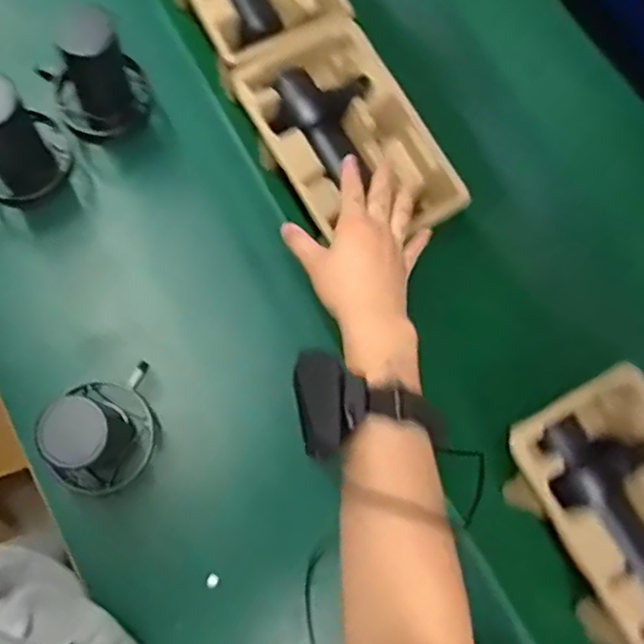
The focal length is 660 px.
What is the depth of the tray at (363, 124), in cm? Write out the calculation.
Edges: (287, 32), (415, 230)
Physical span ≈ 23.7 cm
Span in pixels = sqrt((415 - 287)^2 + (230 - 32)^2) = 236 px
Distance from the camera = focal length * physical span / span in pixels = 660 * 23.7 / 236 = 66.3 cm
